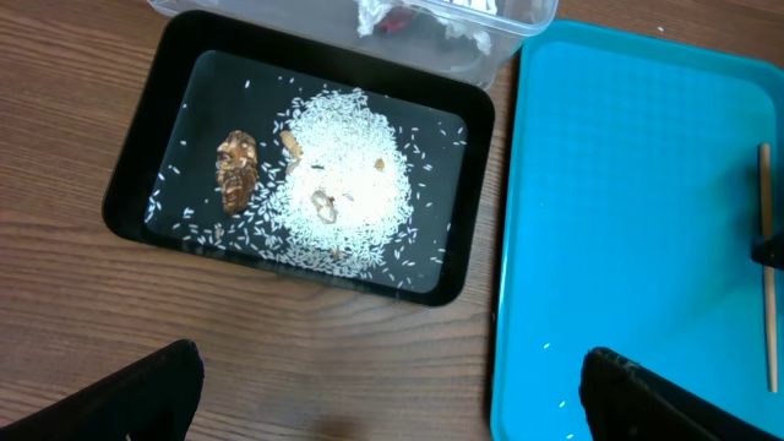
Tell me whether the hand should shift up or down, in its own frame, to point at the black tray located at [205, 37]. Up.
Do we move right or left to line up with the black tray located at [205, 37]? Left.
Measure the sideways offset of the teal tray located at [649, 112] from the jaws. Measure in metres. Right 0.257 m.
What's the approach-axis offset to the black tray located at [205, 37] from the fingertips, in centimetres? ~29.0 cm.
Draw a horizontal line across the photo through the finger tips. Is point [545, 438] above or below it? Below.
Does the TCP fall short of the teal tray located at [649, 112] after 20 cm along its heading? Yes.
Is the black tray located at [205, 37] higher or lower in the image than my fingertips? Higher.
